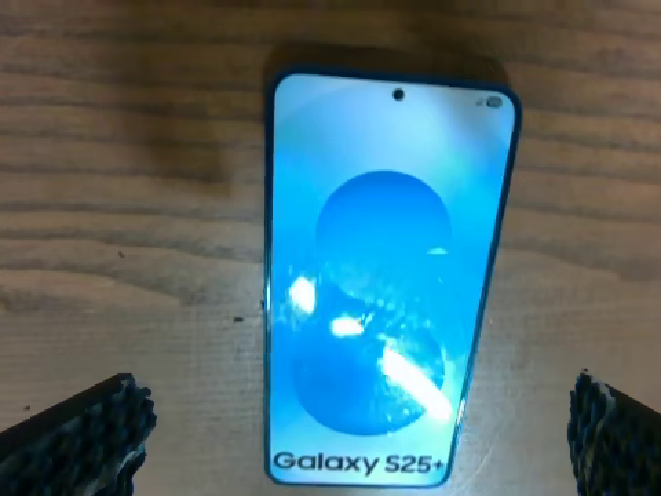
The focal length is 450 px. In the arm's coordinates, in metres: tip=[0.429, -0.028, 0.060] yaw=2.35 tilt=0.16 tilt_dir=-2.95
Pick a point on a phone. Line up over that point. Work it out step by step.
Phone: pixel (390, 146)
Spot straight below the gripper: (346, 295)
Offset right in the image ≈ 0.012 m
Offset up in the image ≈ 0.048 m
Image right, in the arm's axes = (cos(yaw), sin(yaw)) = (cos(2.35), sin(2.35)) = (-0.703, 0.711)
Image up, in the arm's axes = (-sin(yaw), cos(yaw)) = (-0.711, -0.703)
Move = offset right * image right + offset up * image up = 0.012 * (-0.703, 0.711) + 0.048 * (-0.711, -0.703) = (-0.043, -0.025) m
Target = tip + move = (0.429, -0.028) + (-0.043, -0.025) = (0.386, -0.053) m
Distance to move = sqrt((-0.043)^2 + (-0.025)^2) = 0.050 m
Already lined up (within 0.02 m)? 0.050 >= 0.02, so no
